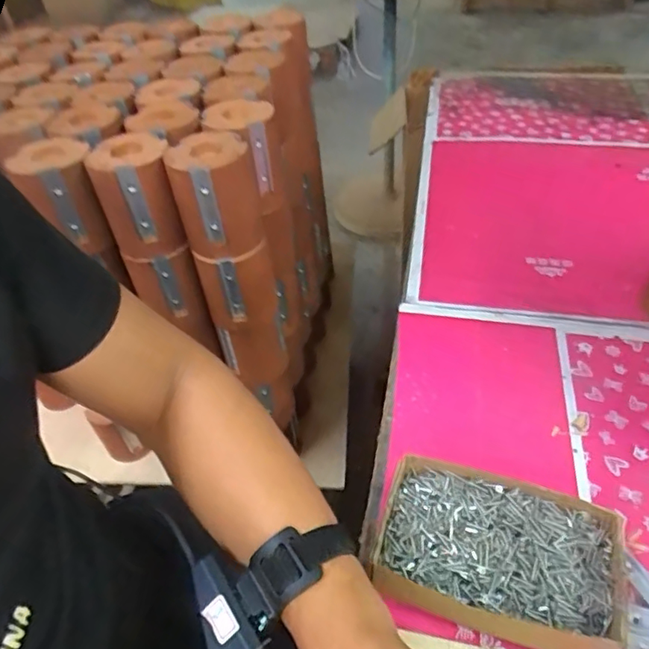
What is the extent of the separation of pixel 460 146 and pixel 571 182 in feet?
0.634

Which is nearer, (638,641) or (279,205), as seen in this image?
(638,641)

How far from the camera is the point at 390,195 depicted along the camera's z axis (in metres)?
1.839

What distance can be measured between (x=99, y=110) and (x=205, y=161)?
188 millimetres

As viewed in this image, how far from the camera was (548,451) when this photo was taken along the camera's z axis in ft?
1.633

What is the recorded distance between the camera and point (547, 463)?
49.1 cm

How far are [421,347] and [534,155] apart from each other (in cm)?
48.8

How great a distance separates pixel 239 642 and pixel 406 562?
0.474 feet

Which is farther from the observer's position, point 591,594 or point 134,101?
point 134,101

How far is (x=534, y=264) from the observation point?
2.232ft

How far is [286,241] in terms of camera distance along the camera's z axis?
2.113 feet

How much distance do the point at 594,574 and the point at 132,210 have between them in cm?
49.8

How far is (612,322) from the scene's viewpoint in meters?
0.607

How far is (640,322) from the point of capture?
604mm

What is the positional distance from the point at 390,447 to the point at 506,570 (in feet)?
0.491

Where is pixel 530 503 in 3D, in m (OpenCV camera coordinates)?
(0.165, 0.144, 0.421)

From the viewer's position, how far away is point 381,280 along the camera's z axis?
5.352 ft

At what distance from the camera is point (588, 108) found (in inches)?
36.60

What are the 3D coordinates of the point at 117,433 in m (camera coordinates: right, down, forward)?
(-0.301, 0.158, 0.762)

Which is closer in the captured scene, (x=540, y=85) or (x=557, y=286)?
(x=557, y=286)

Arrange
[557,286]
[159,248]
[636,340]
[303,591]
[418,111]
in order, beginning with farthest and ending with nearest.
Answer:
[418,111], [557,286], [636,340], [159,248], [303,591]

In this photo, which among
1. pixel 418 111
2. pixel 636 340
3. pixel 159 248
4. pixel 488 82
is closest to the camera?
pixel 159 248

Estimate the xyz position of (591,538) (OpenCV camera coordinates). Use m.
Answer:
(0.205, 0.164, 0.401)
